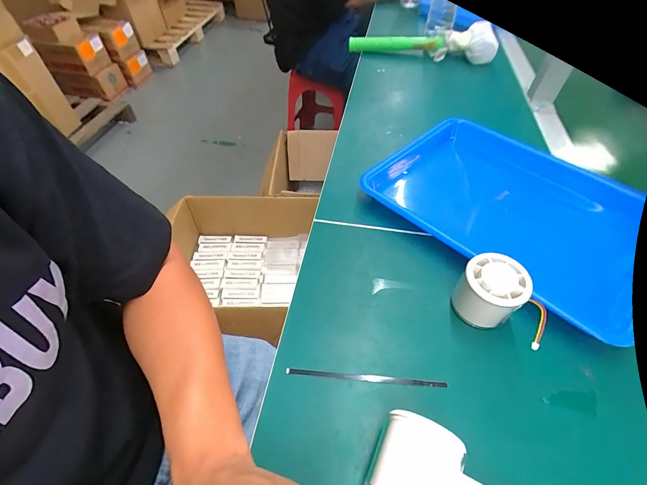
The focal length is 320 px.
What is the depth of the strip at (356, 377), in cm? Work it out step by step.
Edges: (285, 372), (447, 385)
Actual span across the view ≈ 15.3 cm
Span in pixels = √((447 - 285)² + (385 - 372)²) = 163 px
Depth = focal length · actual span / span in pixels = 320 · 15.3 / 163 = 30.0 cm
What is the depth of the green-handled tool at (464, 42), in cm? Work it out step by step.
Edges: (348, 51), (495, 34)
Actual span across the view ≈ 33.4 cm
Span in pixels = √((495 - 348)² + (51 - 34)²) = 148 px
Depth = focal length · actual span / span in pixels = 320 · 33.4 / 148 = 72.2 cm
